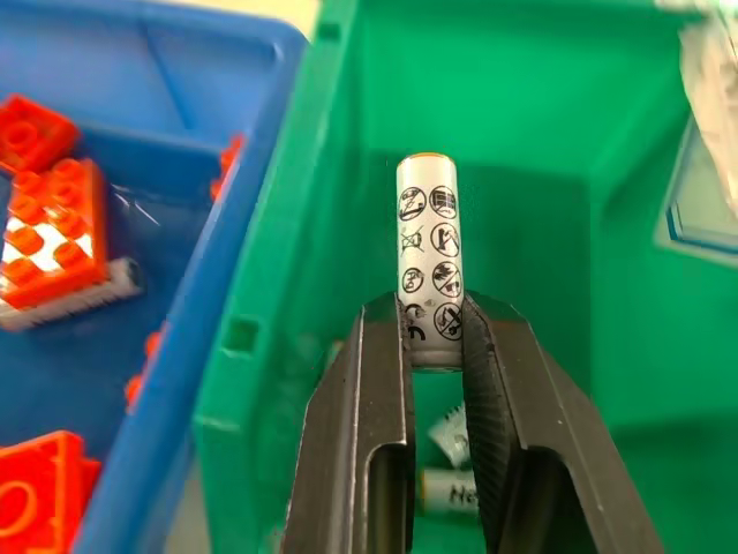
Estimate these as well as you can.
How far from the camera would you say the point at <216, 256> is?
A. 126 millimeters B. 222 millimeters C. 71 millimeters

A. 126 millimeters

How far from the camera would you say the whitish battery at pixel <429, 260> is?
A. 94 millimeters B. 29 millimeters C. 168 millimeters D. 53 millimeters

A. 94 millimeters

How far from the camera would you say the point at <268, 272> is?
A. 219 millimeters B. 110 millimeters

B. 110 millimeters

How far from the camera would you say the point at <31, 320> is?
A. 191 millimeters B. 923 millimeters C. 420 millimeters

A. 191 millimeters

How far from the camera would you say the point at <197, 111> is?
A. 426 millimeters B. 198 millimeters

B. 198 millimeters

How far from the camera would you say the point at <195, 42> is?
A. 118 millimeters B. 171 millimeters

B. 171 millimeters

